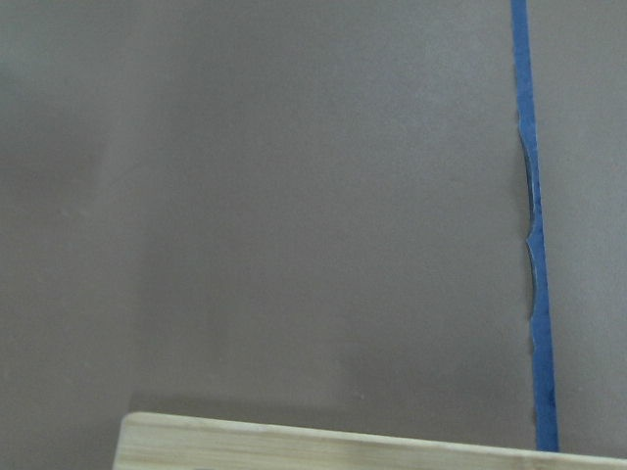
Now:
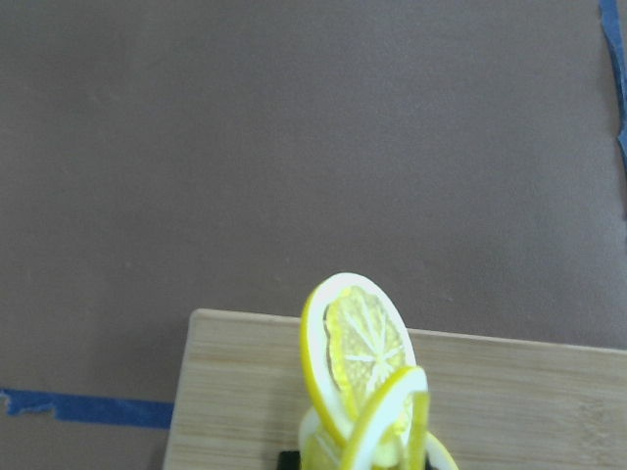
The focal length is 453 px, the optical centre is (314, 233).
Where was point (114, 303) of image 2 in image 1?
[73, 398]
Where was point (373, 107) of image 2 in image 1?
[303, 215]
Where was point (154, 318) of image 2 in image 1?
[105, 413]
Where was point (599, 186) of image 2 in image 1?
[505, 287]
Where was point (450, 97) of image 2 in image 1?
[372, 204]
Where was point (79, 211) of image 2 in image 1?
[48, 315]
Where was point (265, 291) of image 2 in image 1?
[200, 388]
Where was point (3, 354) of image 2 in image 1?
out of view
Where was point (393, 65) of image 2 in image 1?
[322, 174]
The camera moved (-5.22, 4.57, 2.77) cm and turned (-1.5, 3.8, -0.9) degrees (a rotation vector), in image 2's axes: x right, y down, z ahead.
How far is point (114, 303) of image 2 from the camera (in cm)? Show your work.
Match in image 1: (73, 398)
Lens distortion: small
Corrected for the turn = (73, 398) rotated by (1.5, -3.8, 0.9) degrees = (33, 387)
Parallax in y = 387 - 303 = 84 px
Pixels from centre = 387 - 233 = 154 px
Depth = (focal length * move down - pixels from centre * move ahead) / parallax = (453 * 4.57 - 154 * 2.77) / 84 = (2070.21 - 426.58) / 84 = 1643.63 / 84 = 19.6 cm
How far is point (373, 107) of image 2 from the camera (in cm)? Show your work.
Match in image 1: (303, 215)
Lens distortion: small
Corrected for the turn = (303, 215) rotated by (1.5, -3.8, 0.9) degrees = (273, 203)
Parallax in x = 273 - 373 = -100 px
Pixels from centre = 273 - 314 = -41 px
Depth = (focal length * move right - pixels from centre * move ahead) / parallax = (453 * (-5.22) - (-41) * 2.77) / (-100) = (-2364.66 - (-113.57)) / (-100) = -2251.09 / (-100) = 22.5 cm
